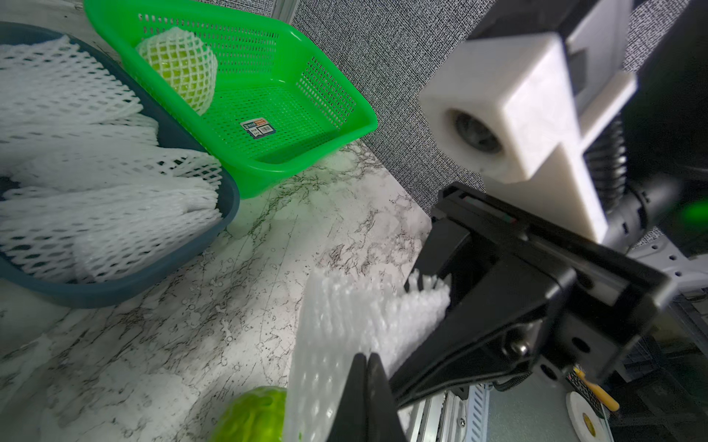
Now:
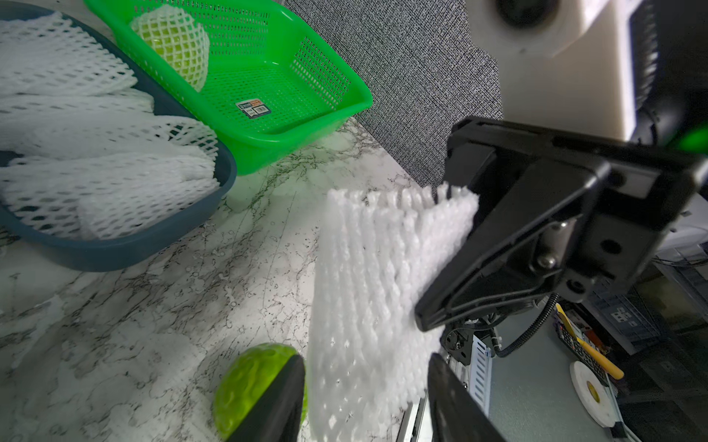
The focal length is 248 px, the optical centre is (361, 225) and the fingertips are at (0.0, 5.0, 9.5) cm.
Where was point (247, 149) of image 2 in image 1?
[251, 178]
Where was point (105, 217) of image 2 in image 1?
[102, 255]
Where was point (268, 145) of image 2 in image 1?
[271, 175]
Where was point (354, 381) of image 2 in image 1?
out of view
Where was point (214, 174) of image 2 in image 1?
[216, 205]
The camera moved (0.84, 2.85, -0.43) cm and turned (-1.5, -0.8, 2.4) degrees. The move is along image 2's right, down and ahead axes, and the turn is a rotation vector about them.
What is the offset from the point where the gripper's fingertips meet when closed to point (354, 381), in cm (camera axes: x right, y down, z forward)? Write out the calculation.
In image 1: out of view, so can't triangulate
Depth by eye ≈ 9.4 cm
Right of the camera ≈ -0.3 cm
Down from the camera ≈ 5.6 cm
From the fingertips = (right, down, depth) − fingertips = (-0.3, 5.6, 9.4) − (0.0, 5.0, 9.5) = (-0.3, 0.6, -0.1) cm
Between the fingers? yes
